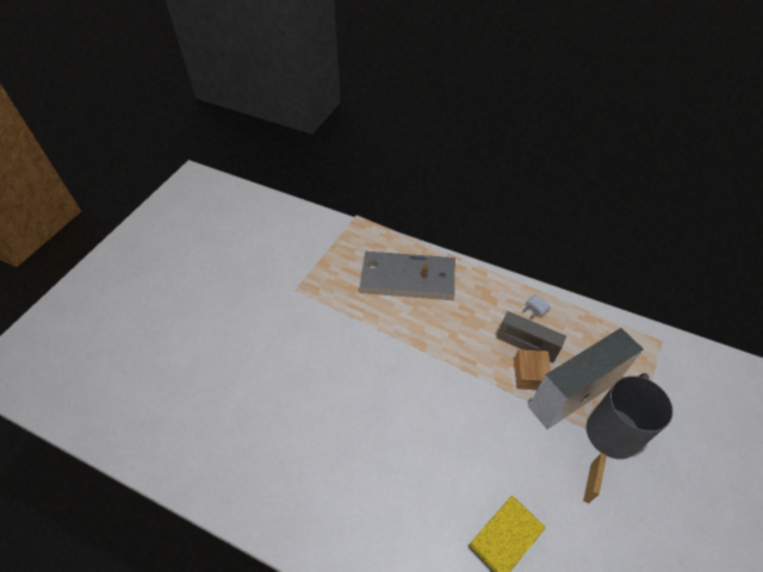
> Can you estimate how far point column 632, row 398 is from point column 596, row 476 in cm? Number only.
14.7
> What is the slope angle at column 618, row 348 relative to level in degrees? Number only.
0
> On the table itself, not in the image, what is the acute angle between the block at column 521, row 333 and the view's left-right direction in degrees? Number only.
29
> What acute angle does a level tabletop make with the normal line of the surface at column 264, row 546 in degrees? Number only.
90
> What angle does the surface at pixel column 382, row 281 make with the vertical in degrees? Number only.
90
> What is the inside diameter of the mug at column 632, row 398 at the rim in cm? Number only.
8.5
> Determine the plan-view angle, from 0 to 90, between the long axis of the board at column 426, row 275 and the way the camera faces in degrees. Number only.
85
